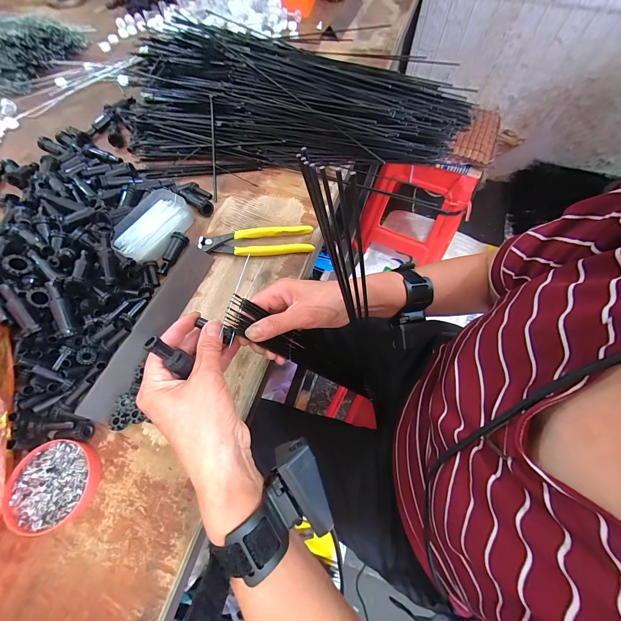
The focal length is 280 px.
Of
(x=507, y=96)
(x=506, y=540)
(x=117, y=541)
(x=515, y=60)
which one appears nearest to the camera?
(x=506, y=540)

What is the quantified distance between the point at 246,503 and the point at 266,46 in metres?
0.760

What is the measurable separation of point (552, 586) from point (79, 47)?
1247mm

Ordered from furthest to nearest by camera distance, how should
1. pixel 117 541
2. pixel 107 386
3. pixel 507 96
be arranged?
pixel 507 96, pixel 107 386, pixel 117 541

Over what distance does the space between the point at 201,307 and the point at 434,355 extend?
1.122 ft

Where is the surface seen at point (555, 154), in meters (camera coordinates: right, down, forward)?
(1.038, -0.663, 1.171)

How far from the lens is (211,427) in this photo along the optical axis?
0.198 metres

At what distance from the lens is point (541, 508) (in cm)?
16.3

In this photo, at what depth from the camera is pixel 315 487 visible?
22.1cm

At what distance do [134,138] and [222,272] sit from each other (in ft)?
1.209

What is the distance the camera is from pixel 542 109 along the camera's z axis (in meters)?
1.036

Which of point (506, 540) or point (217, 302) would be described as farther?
point (217, 302)

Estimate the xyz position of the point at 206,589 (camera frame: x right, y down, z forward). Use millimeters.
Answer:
(-63, 169, 168)

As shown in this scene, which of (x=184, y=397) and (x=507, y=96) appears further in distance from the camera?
(x=507, y=96)

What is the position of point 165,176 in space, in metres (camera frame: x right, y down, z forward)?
(-0.259, -0.240, 0.493)

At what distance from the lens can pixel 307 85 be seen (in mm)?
477

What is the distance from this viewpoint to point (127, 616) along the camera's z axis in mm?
248

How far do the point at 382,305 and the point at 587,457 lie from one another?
7.86 inches

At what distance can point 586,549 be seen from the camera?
0.446 ft

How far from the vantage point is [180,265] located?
380 millimetres

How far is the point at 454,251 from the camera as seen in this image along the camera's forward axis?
4.131 feet

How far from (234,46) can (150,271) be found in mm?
494

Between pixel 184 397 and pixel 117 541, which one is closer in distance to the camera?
pixel 184 397
